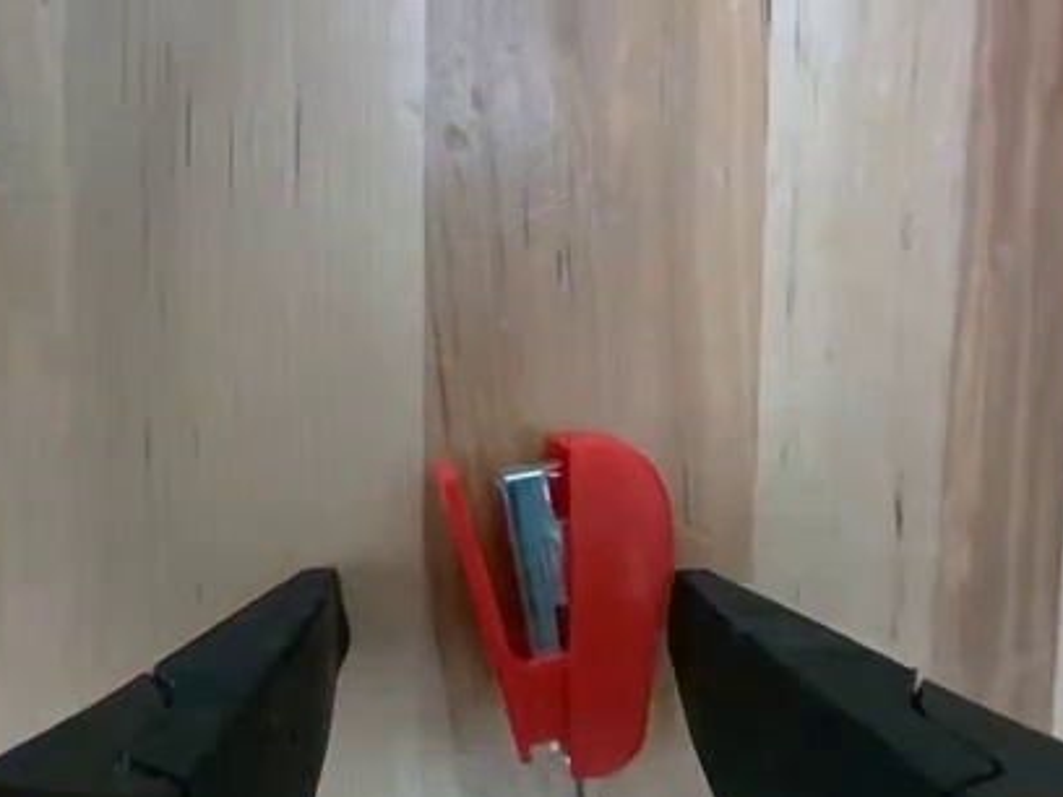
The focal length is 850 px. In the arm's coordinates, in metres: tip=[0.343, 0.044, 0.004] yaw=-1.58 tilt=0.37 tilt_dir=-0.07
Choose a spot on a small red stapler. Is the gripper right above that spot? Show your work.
Small red stapler: pixel (579, 605)
Going straight down, the gripper lands at: (508, 623)
Gap right in the image ≈ 0.007 m
Gap up in the image ≈ 0.004 m
Image right, in the arm's axes = (cos(yaw), sin(yaw)) = (cos(-1.58), sin(-1.58)) = (-0.009, -1.000)
Image up, in the arm's axes = (-sin(yaw), cos(yaw)) = (1.000, -0.009)
Move = gap right · image right + gap up · image up = 0.007 · (-0.009, -1.000) + 0.004 · (1.000, -0.009) = (0.004, -0.007) m
Target = tip + move = (0.343, 0.044) + (0.004, -0.007) = (0.347, 0.037) m
Length of the move = √(0.004² + (-0.007)²) = 0.008 m
Lined up (within 0.02 m)? 0.008 < 0.02, so yes
